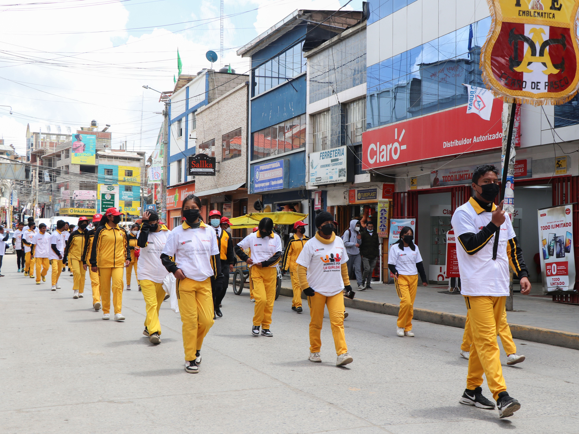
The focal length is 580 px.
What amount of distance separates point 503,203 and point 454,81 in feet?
36.8

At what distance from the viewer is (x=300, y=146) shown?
24.5 meters

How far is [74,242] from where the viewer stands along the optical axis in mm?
14475

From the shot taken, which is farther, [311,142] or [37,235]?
[311,142]

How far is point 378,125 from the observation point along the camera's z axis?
61.0ft

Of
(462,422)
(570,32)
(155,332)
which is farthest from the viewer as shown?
(570,32)

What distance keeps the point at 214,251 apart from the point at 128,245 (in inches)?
213

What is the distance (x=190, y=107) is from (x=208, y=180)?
25.0 feet

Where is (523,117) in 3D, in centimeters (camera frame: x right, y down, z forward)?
(542, -231, 1322)

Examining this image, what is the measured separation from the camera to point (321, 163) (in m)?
22.0

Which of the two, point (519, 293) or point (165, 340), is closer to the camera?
point (165, 340)

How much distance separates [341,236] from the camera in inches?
805

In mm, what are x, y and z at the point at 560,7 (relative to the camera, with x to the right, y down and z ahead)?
(4699, -3628, 9892)

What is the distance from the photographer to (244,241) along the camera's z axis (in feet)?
33.7

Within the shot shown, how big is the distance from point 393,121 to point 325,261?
1160cm

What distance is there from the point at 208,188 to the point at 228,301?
21.4 m

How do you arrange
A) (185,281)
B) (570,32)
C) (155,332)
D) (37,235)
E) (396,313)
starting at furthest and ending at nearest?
(37,235), (396,313), (570,32), (155,332), (185,281)

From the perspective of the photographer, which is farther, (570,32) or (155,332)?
(570,32)

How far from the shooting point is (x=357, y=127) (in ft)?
68.0

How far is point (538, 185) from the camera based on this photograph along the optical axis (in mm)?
14079

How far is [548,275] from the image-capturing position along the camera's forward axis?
43.3ft

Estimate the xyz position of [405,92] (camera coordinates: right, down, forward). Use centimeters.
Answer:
(350, -374, 1721)

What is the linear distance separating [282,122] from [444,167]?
11.1 metres
